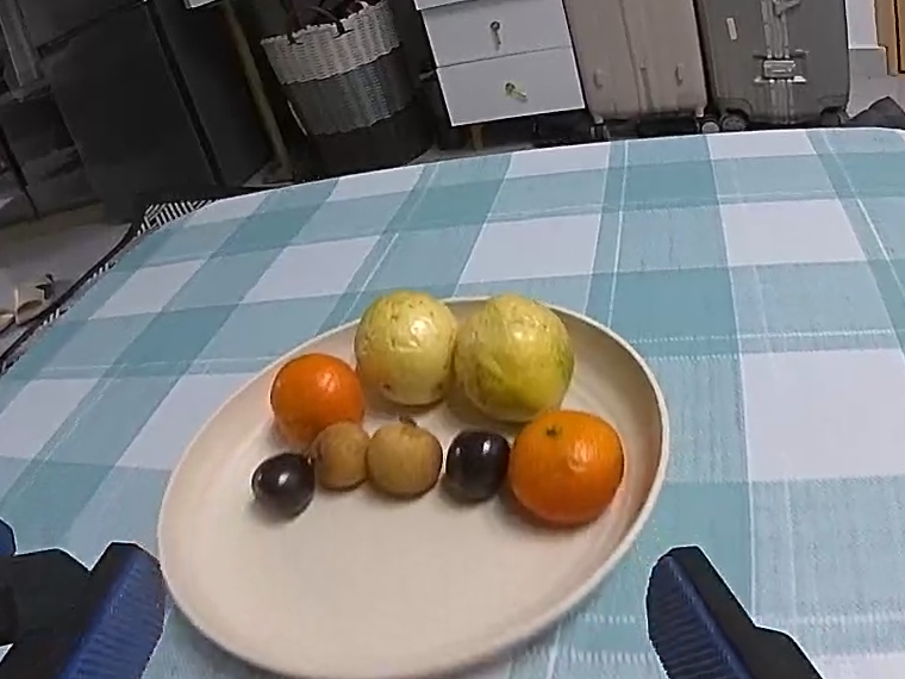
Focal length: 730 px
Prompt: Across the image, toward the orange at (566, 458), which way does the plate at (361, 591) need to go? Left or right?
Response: right

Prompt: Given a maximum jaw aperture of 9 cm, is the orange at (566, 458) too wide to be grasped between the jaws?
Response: No.

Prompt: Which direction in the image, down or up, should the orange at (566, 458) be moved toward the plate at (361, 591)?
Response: down

